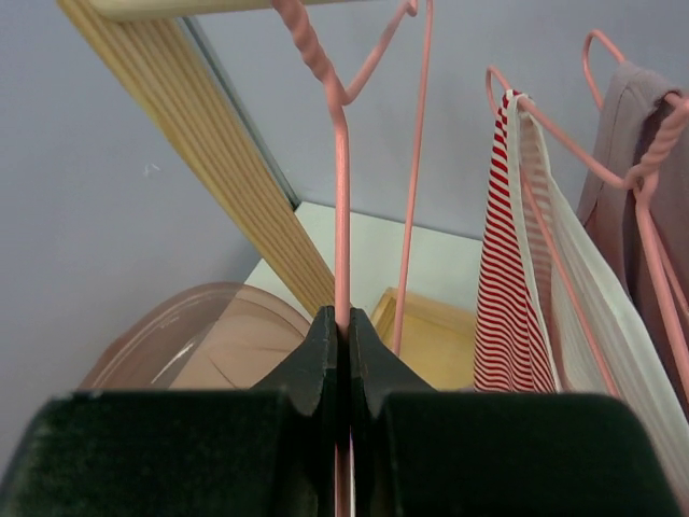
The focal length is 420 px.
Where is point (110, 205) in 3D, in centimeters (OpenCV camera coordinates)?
(-35.5, -8.6, 62.2)

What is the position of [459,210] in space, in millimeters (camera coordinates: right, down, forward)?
(182, -87, 697)

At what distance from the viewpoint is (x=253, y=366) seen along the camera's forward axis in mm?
707

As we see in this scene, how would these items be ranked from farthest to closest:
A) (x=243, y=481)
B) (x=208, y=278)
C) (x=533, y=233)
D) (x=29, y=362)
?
(x=208, y=278)
(x=29, y=362)
(x=533, y=233)
(x=243, y=481)

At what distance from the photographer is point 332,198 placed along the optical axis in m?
0.863

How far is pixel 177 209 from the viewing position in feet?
2.362

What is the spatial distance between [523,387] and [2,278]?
63.4 cm

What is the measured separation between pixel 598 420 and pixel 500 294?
380 mm

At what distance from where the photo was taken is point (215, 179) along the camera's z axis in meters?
0.305

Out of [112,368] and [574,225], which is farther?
[112,368]

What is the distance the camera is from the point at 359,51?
533 millimetres

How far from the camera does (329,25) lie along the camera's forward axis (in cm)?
52.3

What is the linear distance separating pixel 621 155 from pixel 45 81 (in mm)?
621

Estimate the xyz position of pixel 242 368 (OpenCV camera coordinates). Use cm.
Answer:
(-18.0, 17.9, 71.4)

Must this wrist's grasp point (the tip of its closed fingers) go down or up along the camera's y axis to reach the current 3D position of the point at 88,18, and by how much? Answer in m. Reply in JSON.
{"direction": "up", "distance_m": 0.145}

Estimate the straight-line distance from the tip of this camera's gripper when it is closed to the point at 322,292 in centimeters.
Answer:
31.1

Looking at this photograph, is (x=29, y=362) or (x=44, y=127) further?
(x=29, y=362)

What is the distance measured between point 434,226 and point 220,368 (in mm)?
456

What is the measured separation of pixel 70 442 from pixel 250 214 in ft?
1.048

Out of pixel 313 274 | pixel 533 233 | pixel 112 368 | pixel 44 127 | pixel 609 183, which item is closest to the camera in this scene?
pixel 609 183

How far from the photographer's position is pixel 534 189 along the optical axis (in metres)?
0.281

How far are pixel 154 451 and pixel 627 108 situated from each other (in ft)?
0.938

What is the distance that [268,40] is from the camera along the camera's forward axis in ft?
1.953

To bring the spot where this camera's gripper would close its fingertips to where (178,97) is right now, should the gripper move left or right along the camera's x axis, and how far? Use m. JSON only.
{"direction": "left", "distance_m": 0.105}

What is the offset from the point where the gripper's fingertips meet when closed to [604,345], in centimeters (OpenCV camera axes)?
(13.9, 2.5, 7.5)

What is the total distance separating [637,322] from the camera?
20.1cm

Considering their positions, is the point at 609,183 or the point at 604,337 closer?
the point at 604,337
